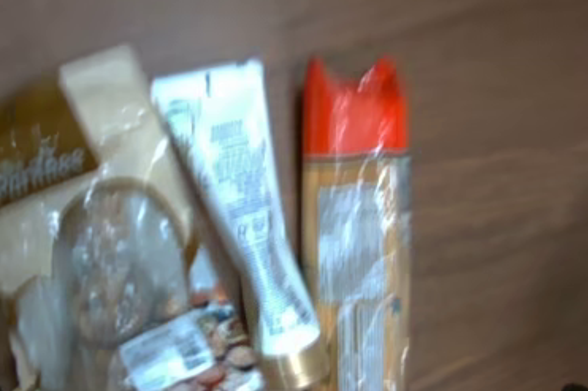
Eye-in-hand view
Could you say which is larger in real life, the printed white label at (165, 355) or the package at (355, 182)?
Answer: the package
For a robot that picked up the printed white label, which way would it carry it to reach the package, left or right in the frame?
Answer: right
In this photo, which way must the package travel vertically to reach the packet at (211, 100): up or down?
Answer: up
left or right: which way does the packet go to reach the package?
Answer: right
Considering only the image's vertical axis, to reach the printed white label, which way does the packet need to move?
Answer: down
